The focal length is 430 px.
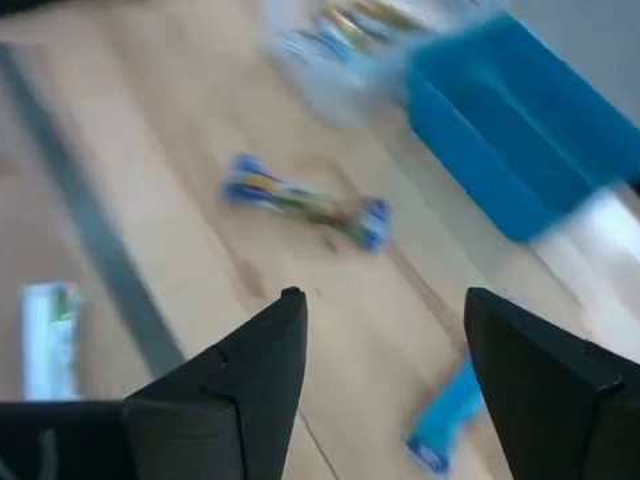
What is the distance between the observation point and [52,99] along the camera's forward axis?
1.341ft

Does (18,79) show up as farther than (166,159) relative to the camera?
Yes

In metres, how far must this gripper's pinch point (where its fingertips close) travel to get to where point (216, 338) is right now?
0.235

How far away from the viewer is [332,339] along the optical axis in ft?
1.044

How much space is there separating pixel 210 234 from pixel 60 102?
0.197 meters

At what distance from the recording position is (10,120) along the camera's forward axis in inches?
15.62

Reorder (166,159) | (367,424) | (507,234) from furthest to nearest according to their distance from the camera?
(166,159) > (507,234) > (367,424)

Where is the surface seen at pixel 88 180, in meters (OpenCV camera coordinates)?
(-0.190, -0.049, 0.372)

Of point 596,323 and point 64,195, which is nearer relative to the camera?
point 596,323

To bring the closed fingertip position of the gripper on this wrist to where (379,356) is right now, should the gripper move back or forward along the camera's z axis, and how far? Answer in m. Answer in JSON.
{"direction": "forward", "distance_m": 0.205}

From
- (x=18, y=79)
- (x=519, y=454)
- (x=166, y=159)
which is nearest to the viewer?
(x=519, y=454)

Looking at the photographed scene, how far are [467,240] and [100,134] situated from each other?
331mm

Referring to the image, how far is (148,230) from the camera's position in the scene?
0.353 metres

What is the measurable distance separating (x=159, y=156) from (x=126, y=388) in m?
0.191

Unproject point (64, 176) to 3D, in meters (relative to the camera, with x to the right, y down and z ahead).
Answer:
(-0.209, -0.052, 0.373)

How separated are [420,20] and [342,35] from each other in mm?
107

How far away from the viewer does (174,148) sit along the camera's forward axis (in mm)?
389

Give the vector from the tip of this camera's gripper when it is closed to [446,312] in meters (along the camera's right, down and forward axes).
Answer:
(0.078, 0.038, 0.221)

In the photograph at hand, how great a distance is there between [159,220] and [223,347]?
306 millimetres

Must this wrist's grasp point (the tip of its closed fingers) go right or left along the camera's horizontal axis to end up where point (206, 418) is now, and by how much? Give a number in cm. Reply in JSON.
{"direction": "left", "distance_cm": 3.2}

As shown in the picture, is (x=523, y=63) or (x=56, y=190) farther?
(x=523, y=63)

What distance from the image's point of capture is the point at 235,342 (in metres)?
0.076

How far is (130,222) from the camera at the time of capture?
14.02 inches

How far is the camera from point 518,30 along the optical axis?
1.257 ft

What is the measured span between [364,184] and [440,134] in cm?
7.9

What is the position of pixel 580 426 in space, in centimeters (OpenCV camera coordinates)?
(3.8, 2.7, 6.0)

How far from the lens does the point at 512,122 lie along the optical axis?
0.414 m
